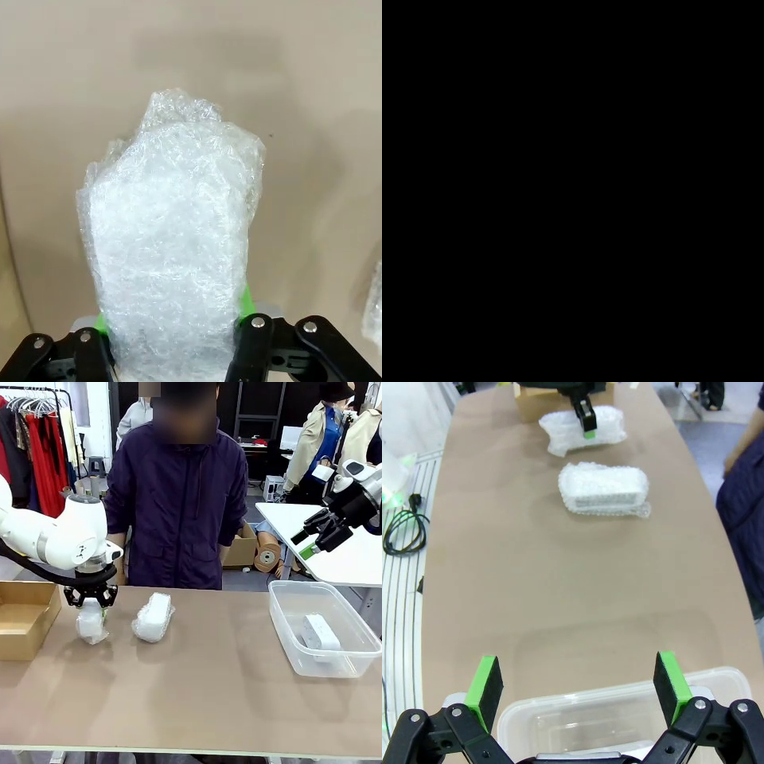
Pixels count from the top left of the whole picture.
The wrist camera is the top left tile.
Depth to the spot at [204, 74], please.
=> The estimated depth of the spot at [204, 74] from the camera is 16.7 cm.
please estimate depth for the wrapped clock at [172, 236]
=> The wrapped clock at [172, 236] lies at roughly 9.9 cm from the camera.
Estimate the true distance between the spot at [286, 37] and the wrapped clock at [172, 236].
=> Taking depth into account, the spot at [286, 37] and the wrapped clock at [172, 236] are 13.1 cm apart.
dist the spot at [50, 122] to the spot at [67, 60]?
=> Going straight from the spot at [50, 122] to the spot at [67, 60] covers 3.7 cm.
